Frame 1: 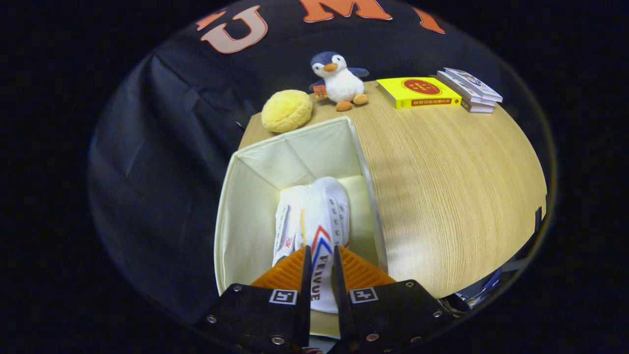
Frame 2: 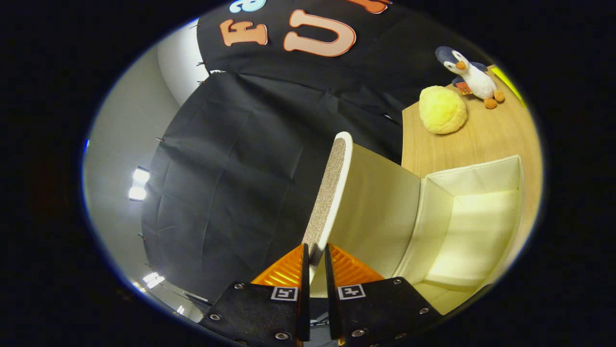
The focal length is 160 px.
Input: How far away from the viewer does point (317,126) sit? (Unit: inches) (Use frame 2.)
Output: About 34.4 inches.
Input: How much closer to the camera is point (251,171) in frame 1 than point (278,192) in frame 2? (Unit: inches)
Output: 21.4 inches.
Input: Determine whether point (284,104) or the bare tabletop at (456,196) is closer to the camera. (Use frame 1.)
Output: The bare tabletop at (456,196).
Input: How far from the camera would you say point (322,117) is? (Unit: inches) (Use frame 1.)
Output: About 18.0 inches.
